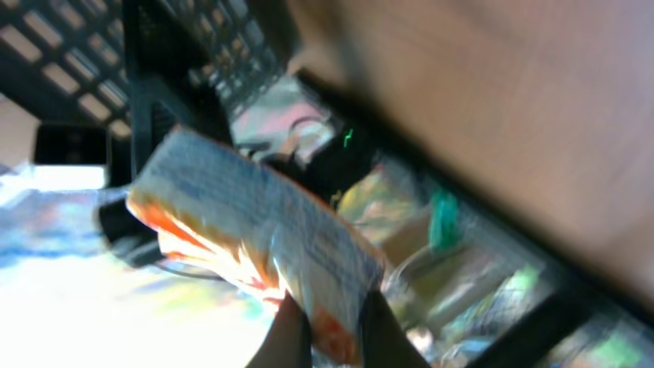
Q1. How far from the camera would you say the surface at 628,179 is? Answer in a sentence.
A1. That's 14.4cm.

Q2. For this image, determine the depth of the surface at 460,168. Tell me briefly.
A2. 27.1cm.

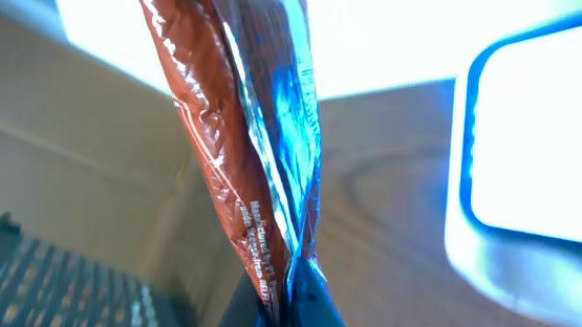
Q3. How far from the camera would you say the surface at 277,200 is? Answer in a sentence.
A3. That's 7.1cm.

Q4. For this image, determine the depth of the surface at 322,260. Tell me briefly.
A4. 31.2cm.

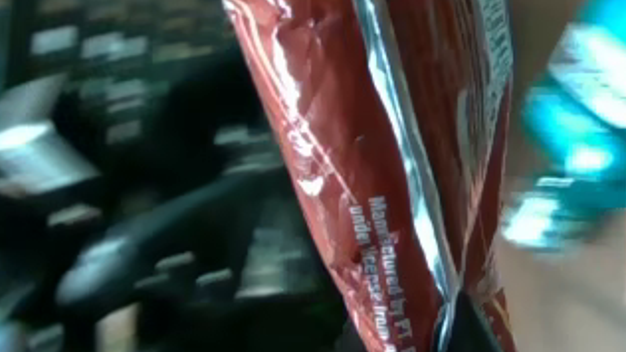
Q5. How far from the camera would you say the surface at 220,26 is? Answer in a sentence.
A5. That's 44.8cm.

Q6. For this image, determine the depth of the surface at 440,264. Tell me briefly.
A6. 7.4cm.

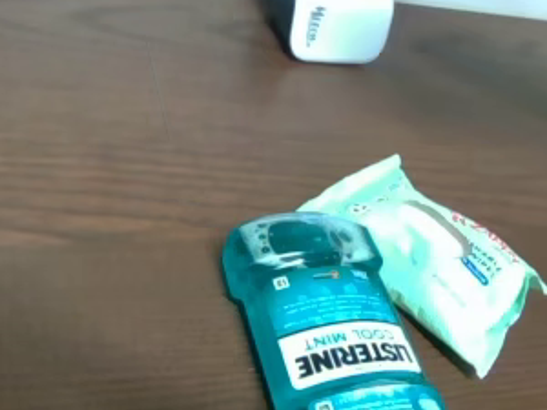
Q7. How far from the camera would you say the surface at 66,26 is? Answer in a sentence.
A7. That's 45.8cm.

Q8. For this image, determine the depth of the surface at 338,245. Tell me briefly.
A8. 28.1cm.

